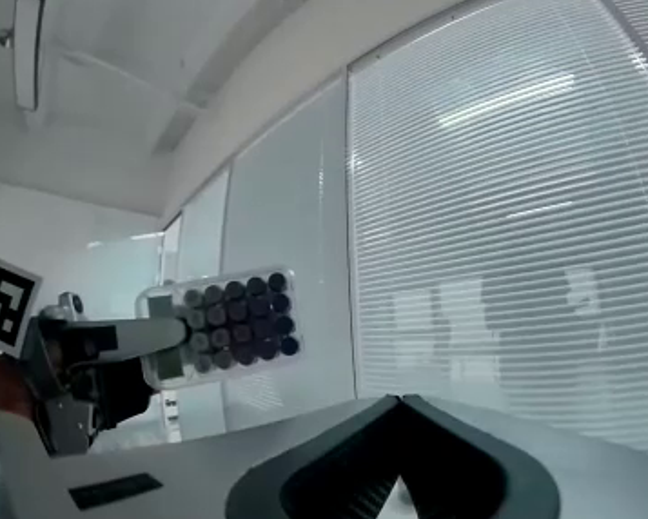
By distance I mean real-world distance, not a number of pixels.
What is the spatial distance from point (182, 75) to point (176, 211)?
4.111 feet

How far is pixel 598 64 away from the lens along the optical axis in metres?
0.392

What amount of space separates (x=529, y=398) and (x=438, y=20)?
52.10 inches

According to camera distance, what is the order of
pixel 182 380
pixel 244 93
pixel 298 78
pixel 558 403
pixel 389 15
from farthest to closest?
pixel 244 93 → pixel 298 78 → pixel 389 15 → pixel 558 403 → pixel 182 380

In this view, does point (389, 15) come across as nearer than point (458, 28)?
No

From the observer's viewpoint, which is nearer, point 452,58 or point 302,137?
point 452,58

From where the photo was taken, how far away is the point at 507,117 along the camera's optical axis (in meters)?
0.593

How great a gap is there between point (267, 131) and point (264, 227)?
0.602 m

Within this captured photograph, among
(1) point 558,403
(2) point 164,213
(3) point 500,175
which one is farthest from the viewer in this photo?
(2) point 164,213

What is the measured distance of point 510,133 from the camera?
0.583 metres

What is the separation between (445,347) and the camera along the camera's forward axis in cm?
66.4

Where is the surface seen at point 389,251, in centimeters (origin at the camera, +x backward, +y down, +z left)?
(-84.2, -2.6, -20.1)

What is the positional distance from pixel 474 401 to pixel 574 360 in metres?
0.275

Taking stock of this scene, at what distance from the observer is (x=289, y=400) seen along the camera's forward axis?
1129mm

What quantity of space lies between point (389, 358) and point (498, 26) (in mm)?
1173

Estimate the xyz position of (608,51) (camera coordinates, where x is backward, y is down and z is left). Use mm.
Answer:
(-363, -594, -714)

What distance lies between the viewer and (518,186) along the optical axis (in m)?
0.560

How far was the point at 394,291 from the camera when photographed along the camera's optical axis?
80.8 cm

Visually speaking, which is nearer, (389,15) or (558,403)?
(558,403)

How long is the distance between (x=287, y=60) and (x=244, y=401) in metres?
1.990

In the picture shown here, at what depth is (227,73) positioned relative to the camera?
2.299 m

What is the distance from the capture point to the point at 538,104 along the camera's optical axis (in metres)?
0.527

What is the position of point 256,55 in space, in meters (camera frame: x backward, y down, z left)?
(-1.989, -1.614, 0.634)
